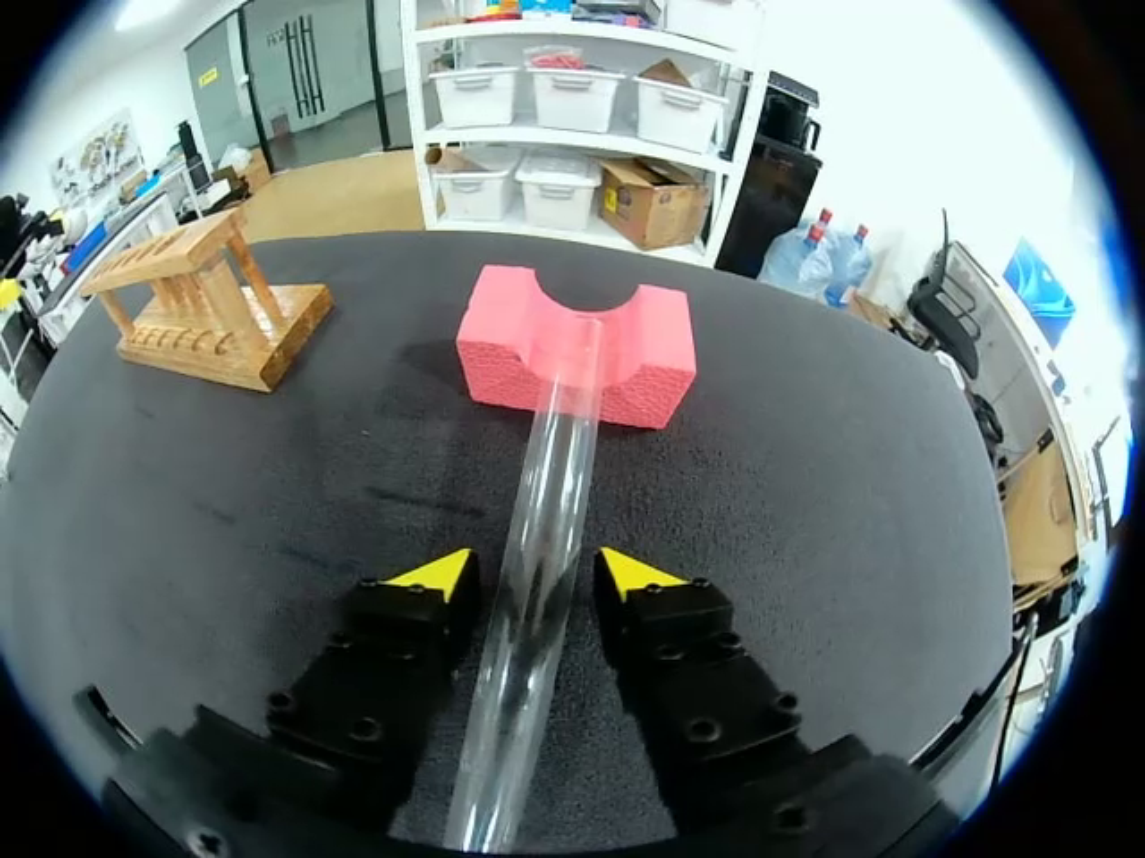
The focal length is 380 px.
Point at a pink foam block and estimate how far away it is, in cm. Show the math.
Position in the image: (510, 360)
Opposite edges: (459, 330), (696, 364)
Size in the image = √((696 − 459)² + (364 − 330)²) = 239 px
Physical size ≈ 8.0 cm
Distance = focal length × physical size ÷ size in the image = 380 × 8.0 ÷ 239 = 12.7 cm
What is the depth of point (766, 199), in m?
1.130
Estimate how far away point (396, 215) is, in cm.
178.2
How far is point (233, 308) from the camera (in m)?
0.125
